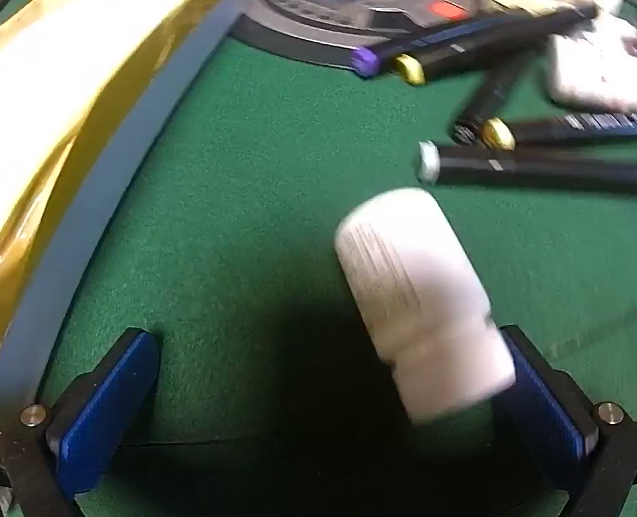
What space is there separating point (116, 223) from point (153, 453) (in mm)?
73

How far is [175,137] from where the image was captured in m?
0.134

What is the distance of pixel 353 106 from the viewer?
142 mm

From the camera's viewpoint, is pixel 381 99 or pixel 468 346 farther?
pixel 381 99

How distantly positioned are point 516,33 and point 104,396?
0.210 m

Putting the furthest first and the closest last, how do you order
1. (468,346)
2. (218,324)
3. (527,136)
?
(527,136)
(218,324)
(468,346)

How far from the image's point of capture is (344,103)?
0.142m

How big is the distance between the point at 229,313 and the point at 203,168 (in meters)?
0.053

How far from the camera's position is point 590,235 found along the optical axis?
0.375ft

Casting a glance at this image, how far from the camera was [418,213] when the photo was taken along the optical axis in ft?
0.308

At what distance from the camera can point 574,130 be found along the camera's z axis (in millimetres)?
127

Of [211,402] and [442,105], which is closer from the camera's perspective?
[211,402]

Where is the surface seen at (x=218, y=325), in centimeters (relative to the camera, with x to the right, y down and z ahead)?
(-2.7, 1.8, 10.1)

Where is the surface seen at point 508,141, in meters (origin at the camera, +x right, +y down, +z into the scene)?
(0.068, -0.041, 0.124)

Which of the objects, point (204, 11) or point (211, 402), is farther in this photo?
point (204, 11)

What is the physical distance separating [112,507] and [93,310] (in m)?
0.058

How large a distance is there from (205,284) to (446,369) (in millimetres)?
67

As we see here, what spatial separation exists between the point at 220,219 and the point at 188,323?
1.33 inches

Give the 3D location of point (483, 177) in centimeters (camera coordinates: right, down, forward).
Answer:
(5.5, -2.6, 12.0)

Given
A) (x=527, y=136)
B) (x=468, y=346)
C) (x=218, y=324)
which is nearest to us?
(x=468, y=346)

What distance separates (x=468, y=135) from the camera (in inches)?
5.14

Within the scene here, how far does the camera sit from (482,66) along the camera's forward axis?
0.157 m

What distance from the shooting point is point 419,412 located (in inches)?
3.27
